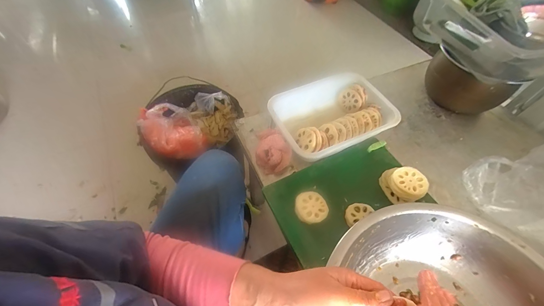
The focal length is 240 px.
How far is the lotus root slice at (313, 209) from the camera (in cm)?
50.2
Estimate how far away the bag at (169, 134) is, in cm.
73.5
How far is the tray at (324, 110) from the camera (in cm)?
62.3
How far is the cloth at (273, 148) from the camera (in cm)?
57.4
